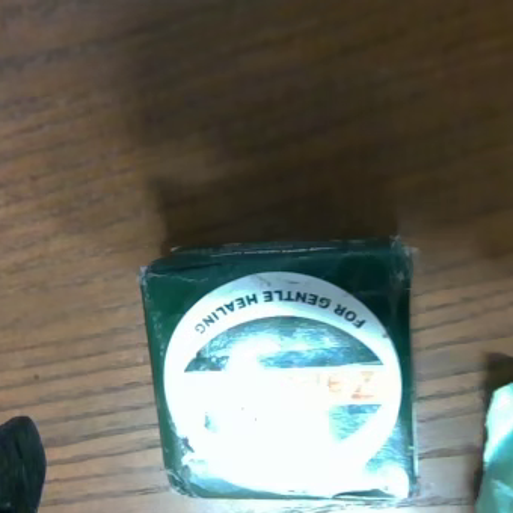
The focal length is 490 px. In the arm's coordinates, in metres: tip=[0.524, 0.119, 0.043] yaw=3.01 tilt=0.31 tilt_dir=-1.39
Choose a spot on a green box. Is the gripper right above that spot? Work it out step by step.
Green box: at (281, 370)
Spot straight below the gripper: (283, 412)
Error right in the picture ≈ -0.001 m
Error up in the picture ≈ 0.010 m
Picture right, in the arm's axes = (cos(yaw), sin(yaw)) = (cos(3.01), sin(3.01)) = (-0.991, 0.131)
Picture up, in the arm's axes = (-sin(yaw), cos(yaw)) = (-0.131, -0.991)
Move = error right × picture right + error up × picture up = -0.001 × (-0.991, 0.131) + 0.010 × (-0.131, -0.991) = (0.000, -0.010) m
Target = tip + move = (0.524, 0.119) + (0.000, -0.010) = (0.524, 0.109) m
Length of the move = √(0.000² + (-0.010)²) = 0.010 m
Lined up (within 0.02 m)? 0.010 < 0.02, so yes
